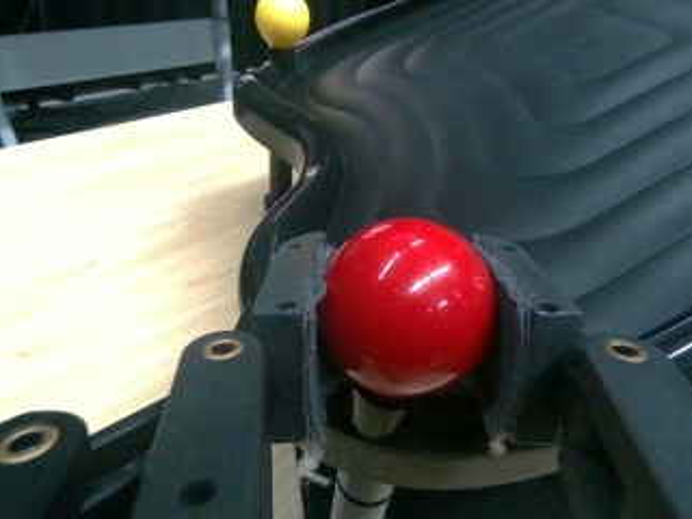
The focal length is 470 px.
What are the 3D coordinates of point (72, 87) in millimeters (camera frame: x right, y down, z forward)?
(-1099, -691, 1892)

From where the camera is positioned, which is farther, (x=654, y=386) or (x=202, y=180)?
(x=202, y=180)

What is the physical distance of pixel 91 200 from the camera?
34.9 cm

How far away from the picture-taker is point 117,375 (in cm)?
23.1

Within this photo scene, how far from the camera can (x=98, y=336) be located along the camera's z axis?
9.82 inches

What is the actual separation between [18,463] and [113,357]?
8.05 inches

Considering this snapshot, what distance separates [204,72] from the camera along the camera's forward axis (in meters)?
2.135

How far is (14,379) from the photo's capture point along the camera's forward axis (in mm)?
225

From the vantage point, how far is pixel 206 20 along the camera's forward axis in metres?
1.676

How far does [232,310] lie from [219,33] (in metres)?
1.706

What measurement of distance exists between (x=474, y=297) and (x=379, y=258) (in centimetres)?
1.8

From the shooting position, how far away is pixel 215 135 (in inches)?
17.90

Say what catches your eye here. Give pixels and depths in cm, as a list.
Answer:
- red ball (409, 305): 7.8 cm

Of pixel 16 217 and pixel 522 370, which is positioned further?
pixel 16 217

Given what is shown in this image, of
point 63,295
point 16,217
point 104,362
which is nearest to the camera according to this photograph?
point 104,362

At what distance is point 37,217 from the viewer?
328mm

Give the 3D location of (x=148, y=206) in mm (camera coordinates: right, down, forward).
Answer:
(-146, -39, 348)

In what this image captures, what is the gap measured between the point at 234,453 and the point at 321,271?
0.045 meters
